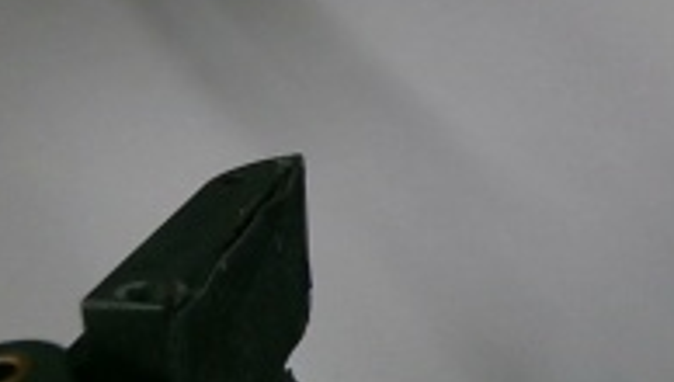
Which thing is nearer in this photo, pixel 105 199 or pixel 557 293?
pixel 557 293

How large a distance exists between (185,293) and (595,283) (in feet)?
0.435

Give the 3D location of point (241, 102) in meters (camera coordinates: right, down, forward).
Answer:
(-0.028, -0.028, 0.243)

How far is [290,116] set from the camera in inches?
9.23

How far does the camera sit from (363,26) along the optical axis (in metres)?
0.249

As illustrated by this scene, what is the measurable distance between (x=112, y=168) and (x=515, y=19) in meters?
0.130

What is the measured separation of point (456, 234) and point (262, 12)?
11.3cm

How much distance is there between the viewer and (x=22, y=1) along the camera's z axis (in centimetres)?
29.6

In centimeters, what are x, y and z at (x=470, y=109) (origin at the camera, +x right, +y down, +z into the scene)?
(3.9, -2.4, 21.9)

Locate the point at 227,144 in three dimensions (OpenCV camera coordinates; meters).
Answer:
(-0.031, -0.014, 0.235)

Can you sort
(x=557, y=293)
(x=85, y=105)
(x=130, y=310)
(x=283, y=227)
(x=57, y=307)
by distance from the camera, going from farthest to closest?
(x=85, y=105)
(x=57, y=307)
(x=557, y=293)
(x=283, y=227)
(x=130, y=310)

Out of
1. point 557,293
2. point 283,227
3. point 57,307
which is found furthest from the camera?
point 57,307

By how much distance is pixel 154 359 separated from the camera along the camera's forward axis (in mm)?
71

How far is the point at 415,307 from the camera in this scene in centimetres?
18.9

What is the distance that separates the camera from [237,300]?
80mm

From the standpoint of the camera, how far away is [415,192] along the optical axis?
20.8 cm

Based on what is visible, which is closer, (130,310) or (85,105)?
(130,310)

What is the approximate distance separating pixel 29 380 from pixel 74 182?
0.178 meters

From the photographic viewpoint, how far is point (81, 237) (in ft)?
0.749

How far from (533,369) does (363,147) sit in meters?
0.082

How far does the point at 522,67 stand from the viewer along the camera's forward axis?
8.77 inches

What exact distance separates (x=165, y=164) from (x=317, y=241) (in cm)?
5.7

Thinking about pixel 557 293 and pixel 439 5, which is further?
pixel 439 5
